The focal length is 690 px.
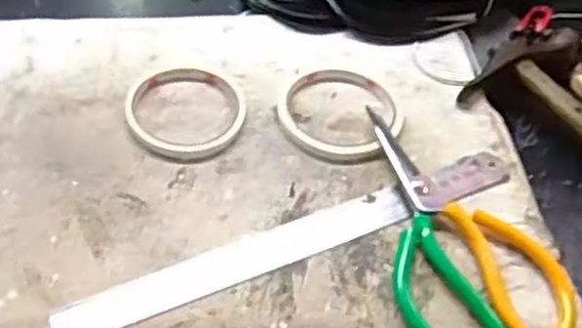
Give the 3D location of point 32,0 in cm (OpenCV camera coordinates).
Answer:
(-24.2, -15.4, 62.1)

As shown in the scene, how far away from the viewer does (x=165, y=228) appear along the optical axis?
1.457 ft

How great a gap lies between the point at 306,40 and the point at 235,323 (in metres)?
0.260

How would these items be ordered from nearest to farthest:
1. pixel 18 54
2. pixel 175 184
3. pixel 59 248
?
1. pixel 59 248
2. pixel 175 184
3. pixel 18 54

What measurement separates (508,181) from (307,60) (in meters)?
0.172

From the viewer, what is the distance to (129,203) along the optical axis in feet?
1.486

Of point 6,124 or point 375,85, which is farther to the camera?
point 375,85

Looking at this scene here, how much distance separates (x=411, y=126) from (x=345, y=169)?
0.215 feet

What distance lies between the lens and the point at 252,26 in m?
0.583

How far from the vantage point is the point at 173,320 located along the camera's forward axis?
0.404 m

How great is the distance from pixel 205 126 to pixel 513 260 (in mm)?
222

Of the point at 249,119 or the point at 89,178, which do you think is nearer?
the point at 89,178

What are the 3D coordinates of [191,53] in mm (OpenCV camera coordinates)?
(-81, -89, 553)

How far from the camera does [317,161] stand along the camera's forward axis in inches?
19.62

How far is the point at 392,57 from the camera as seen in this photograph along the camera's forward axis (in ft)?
1.906

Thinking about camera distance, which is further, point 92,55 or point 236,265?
point 92,55

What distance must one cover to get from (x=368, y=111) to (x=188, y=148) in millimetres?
134

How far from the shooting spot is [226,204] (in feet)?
1.526

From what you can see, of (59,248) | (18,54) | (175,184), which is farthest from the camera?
(18,54)

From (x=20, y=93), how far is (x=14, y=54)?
0.045 meters

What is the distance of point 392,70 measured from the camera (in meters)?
0.567

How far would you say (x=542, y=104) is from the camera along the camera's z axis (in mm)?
580

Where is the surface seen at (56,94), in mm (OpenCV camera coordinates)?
(-177, -53, 501)
